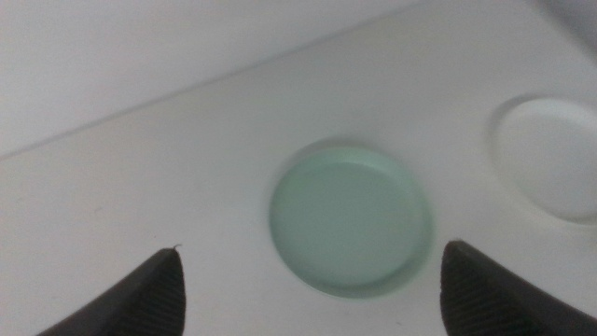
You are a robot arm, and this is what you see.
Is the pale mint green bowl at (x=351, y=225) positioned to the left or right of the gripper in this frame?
right
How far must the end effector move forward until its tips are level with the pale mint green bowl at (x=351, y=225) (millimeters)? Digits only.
331
